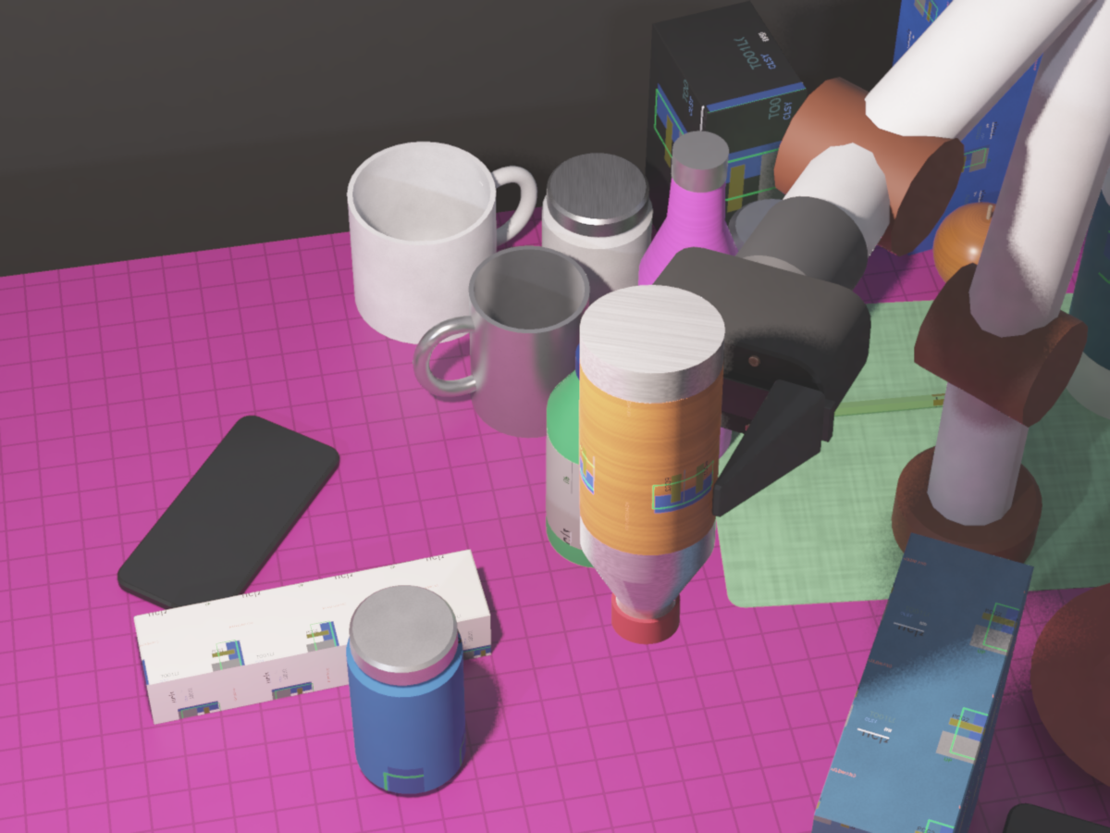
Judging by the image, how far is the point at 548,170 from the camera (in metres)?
2.060

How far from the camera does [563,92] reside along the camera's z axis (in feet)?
6.561

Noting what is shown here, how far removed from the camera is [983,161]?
63.06 inches

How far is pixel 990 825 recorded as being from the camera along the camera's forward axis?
136.5cm

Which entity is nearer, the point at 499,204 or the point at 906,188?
the point at 906,188

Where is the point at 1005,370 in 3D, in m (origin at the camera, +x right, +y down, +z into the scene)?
(0.235, -0.024, 1.341)

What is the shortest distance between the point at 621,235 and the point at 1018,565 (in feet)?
1.342

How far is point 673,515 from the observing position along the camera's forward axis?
3.442 feet

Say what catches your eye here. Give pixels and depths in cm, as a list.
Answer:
- bottle (649,449): 102.4 cm
- mug (509,354): 148.7 cm

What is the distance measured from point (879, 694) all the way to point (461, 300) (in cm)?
49.1

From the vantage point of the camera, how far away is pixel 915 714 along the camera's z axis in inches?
45.78

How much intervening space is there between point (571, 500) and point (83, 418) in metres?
0.316

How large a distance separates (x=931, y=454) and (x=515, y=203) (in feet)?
2.206

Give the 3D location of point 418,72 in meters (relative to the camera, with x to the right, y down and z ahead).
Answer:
(-0.104, -0.262, 1.956)

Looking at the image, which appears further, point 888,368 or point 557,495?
point 888,368

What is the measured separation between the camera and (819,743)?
1.398 m

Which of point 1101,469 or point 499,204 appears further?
point 499,204

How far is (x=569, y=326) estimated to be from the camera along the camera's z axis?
147.9cm
